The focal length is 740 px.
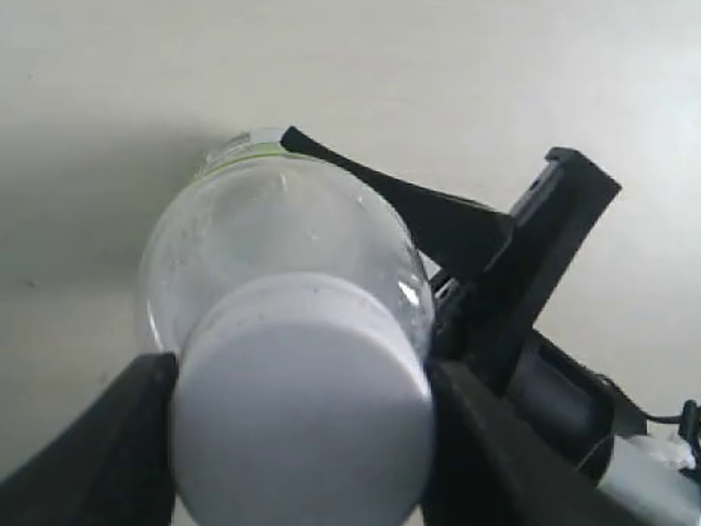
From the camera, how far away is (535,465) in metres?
0.09

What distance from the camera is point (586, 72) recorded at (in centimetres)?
38.8

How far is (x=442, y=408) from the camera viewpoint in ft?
0.35

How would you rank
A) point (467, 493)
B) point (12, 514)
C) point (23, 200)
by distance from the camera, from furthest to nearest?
point (23, 200) > point (467, 493) > point (12, 514)

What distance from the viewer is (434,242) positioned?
218 mm

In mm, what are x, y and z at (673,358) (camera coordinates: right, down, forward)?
(186, 54, 450)

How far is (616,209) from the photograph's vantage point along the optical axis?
413mm

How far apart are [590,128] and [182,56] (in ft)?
0.72

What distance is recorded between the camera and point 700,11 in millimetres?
413

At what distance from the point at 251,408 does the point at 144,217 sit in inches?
8.66

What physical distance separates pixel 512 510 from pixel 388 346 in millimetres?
28

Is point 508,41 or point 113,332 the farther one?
point 508,41

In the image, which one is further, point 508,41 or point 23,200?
point 508,41

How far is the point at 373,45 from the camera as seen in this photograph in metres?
0.34

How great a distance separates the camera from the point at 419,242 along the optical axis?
21.8 cm

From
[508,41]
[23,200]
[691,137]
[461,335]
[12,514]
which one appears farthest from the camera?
[691,137]

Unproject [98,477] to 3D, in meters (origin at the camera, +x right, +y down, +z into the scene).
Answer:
(-0.027, 0.023, 0.080)

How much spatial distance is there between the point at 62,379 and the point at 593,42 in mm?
304

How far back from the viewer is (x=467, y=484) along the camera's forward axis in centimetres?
9.7

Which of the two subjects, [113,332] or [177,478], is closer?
[177,478]

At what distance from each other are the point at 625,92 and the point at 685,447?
235 mm

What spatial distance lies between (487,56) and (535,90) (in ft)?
0.11

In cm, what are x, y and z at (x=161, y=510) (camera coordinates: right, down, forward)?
(-2.7, 3.5, 10.8)
